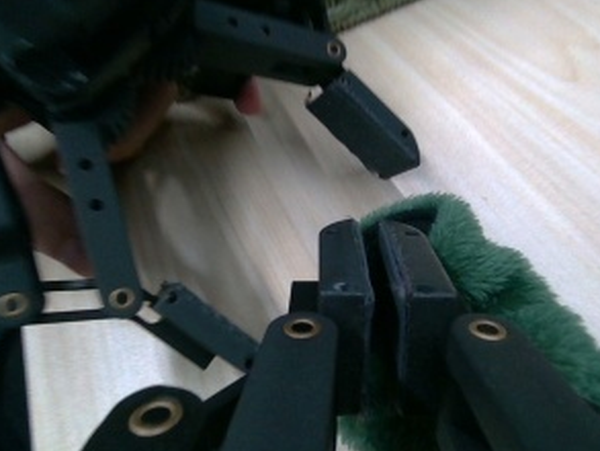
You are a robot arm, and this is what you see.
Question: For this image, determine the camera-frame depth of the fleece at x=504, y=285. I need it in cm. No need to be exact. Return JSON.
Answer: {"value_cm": 8}

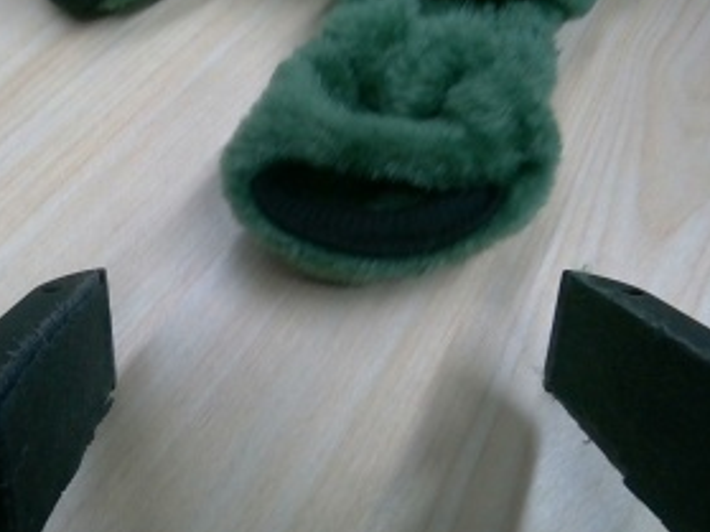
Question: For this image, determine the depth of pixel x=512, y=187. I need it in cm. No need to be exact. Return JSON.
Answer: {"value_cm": 11}

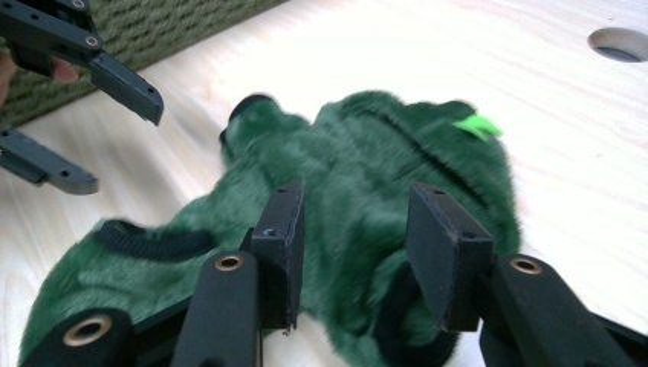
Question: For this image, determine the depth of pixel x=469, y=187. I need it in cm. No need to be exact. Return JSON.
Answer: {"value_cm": 17}

